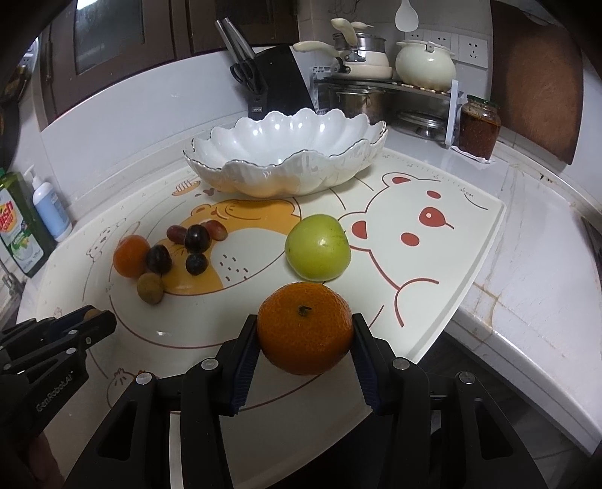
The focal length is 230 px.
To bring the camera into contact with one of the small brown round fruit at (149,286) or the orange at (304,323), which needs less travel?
The orange.
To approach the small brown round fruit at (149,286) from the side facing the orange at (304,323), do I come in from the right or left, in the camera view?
Right.
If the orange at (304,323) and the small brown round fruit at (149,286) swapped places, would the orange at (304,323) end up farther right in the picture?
No.
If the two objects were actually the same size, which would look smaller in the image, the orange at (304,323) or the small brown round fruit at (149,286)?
The small brown round fruit.
